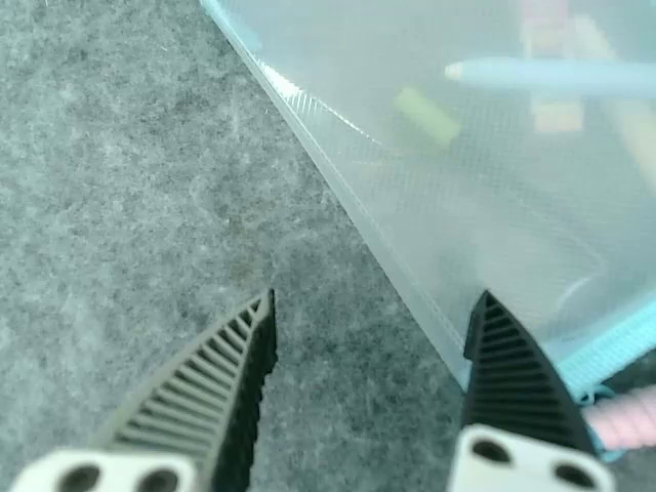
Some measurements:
If I'm looking through this camera, how far away is the spot at pixel (587, 299)? Measure in millimeters. Answer: Roughly 143 mm from the viewpoint.
Which is at less depth: the spot at pixel (217, 413) or the spot at pixel (150, 85)? Answer: the spot at pixel (217, 413)
what depth is the spot at pixel (397, 409) at
Measure in millimeters. Answer: 143 mm or so.
camera to the spot at pixel (528, 324) distance pls
Measure in millimeters. Answer: Estimated at 142 mm.
Given 100 mm, is the spot at pixel (261, 188) nearer the camera than that? Reply YES or NO. Answer: NO.
I need the actual distance from the spot at pixel (397, 409) to the spot at pixel (217, 413), not the on-screen one. Measure in millimeters. Answer: 72 mm
Give the depth of the spot at pixel (379, 245) relative to the camera. Measure in millimeters. Answer: Its depth is about 157 mm.
Next, the distance between the spot at pixel (528, 324) and the spot at pixel (261, 188). Measure in millimeters. Answer: I get 99 mm.
